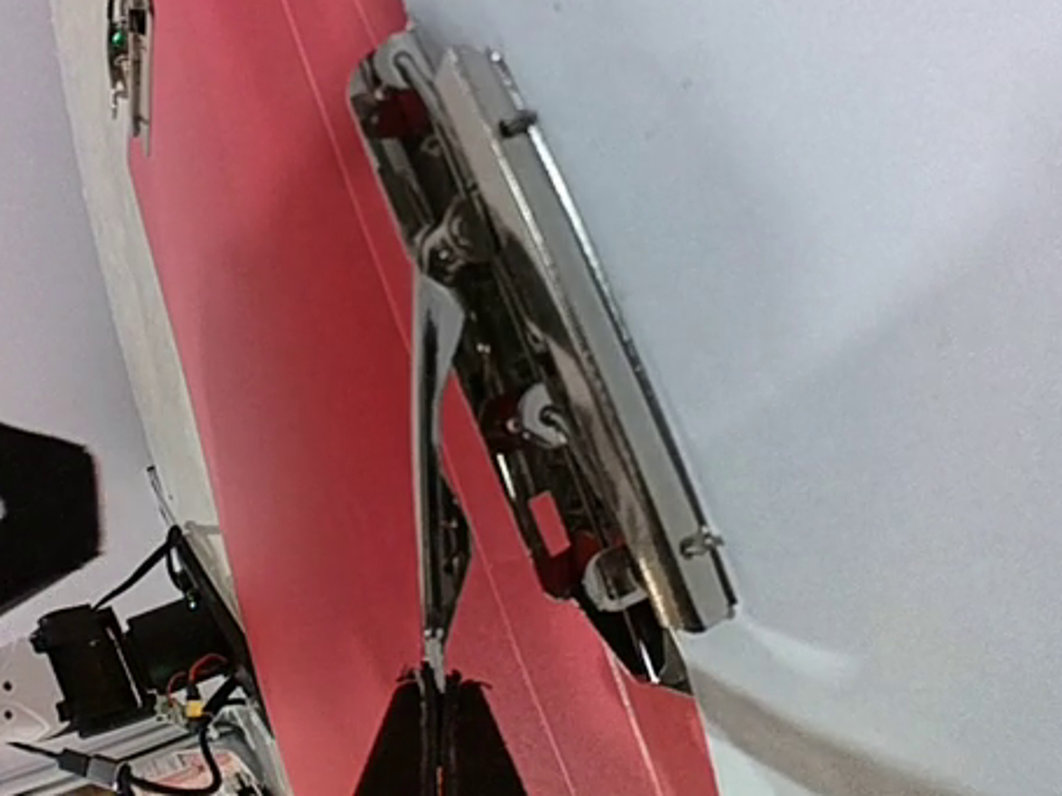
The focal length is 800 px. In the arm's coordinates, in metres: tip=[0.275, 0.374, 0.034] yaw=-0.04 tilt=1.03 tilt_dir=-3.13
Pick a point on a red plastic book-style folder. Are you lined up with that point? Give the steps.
Red plastic book-style folder: pixel (281, 264)
Going straight down, the gripper lands at: (593, 628)
Offset right in the picture ≈ -0.105 m
Offset up in the picture ≈ 0.016 m
Picture right, in the arm's axes = (cos(yaw), sin(yaw)) = (cos(-0.04), sin(-0.04)) = (0.999, -0.040)
Picture up, in the arm's axes = (-sin(yaw), cos(yaw)) = (0.040, 0.999)
Move = offset right × picture right + offset up × picture up = -0.105 × (0.999, -0.040) + 0.016 × (0.040, 0.999) = (-0.104, 0.020) m
New position = tip + move = (0.275, 0.374) + (-0.104, 0.020) = (0.171, 0.394) m
Distance to move = √((-0.104)² + 0.020²) = 0.106 m
Lined up (within 0.02 m)? 0.106 ≥ 0.02, so no
